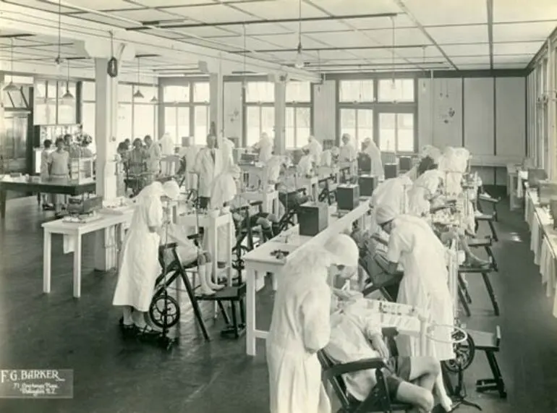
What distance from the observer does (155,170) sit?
41.7ft

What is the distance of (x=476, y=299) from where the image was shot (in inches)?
247

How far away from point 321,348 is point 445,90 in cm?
1338

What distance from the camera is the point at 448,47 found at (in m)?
9.73

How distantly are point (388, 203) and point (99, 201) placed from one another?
3.37 meters

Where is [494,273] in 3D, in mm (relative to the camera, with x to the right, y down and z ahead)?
(2556, 788, 7316)

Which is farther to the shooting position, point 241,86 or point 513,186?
point 241,86

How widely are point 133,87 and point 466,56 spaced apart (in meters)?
9.78

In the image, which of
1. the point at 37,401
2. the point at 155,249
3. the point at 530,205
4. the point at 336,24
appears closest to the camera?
the point at 37,401

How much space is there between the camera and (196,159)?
10211 mm

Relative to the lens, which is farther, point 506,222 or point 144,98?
point 144,98

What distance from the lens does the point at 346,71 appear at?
51.4 ft

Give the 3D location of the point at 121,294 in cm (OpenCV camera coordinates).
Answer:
(-133, 75, 524)

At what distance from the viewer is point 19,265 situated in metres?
7.52

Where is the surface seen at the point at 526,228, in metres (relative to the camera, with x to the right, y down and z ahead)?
(4.08, 0.37, 10.16)

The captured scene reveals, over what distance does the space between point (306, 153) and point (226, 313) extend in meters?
7.29

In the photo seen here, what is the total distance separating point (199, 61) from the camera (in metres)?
9.65

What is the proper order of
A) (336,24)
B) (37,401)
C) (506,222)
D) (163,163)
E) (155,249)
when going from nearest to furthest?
(37,401) → (155,249) → (336,24) → (506,222) → (163,163)

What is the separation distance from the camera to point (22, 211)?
37.9 feet

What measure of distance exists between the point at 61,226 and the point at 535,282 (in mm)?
5185

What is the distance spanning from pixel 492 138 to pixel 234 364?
39.7 ft

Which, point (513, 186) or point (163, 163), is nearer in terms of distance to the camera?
point (513, 186)

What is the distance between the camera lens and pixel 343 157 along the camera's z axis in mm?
13234
